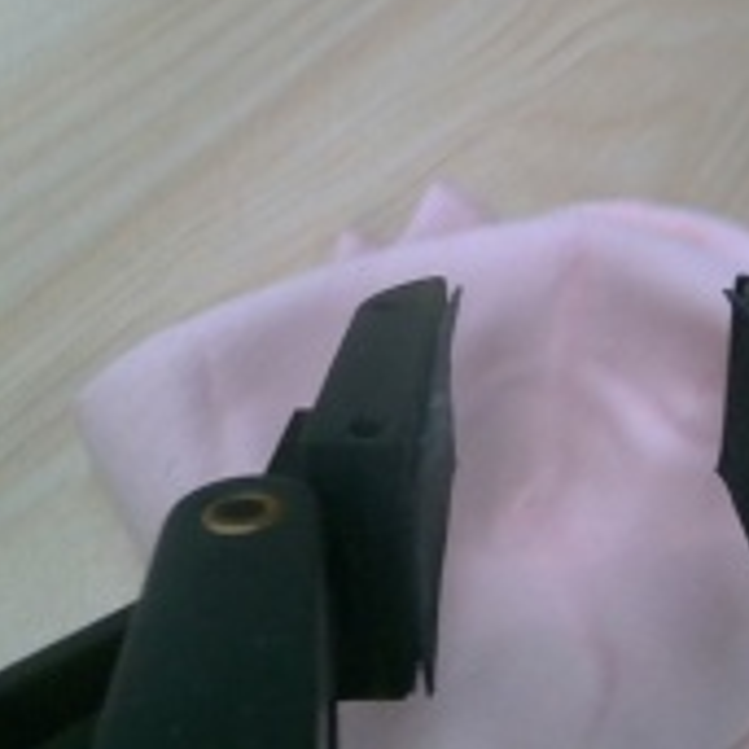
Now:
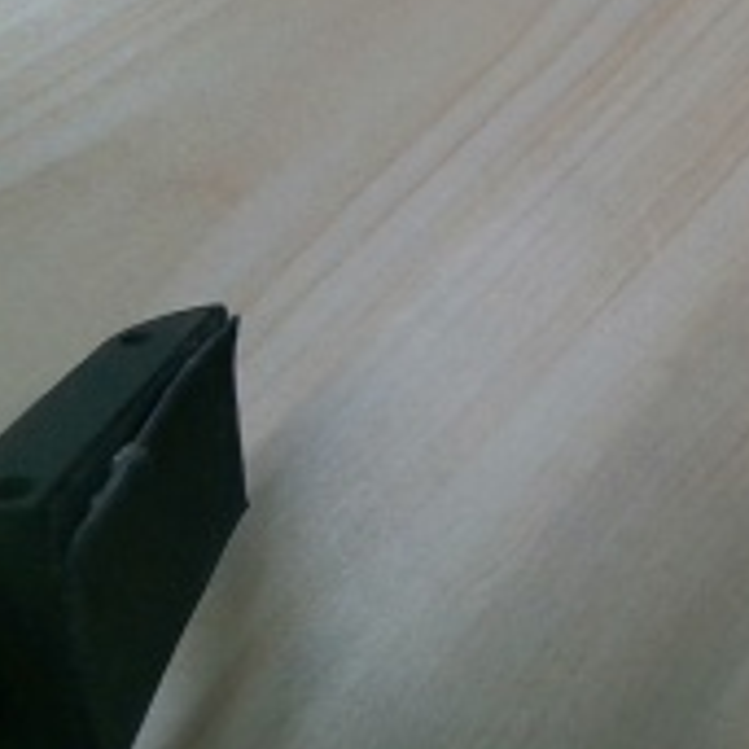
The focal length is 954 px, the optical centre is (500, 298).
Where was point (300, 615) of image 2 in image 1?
out of view
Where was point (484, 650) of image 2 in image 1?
out of view
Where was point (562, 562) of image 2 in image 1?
out of view
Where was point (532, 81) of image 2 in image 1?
out of view
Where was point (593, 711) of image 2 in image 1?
out of view
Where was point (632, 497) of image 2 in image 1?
out of view
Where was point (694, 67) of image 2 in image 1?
out of view
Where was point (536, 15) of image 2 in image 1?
out of view
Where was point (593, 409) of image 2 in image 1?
out of view
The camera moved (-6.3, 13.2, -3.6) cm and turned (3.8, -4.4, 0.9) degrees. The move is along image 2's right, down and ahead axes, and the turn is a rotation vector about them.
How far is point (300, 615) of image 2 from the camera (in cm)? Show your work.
In image 1: out of view, so can't triangulate
Depth ≈ 10.8 cm
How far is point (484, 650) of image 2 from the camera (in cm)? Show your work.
In image 1: out of view, so can't triangulate
Depth ≈ 10.8 cm
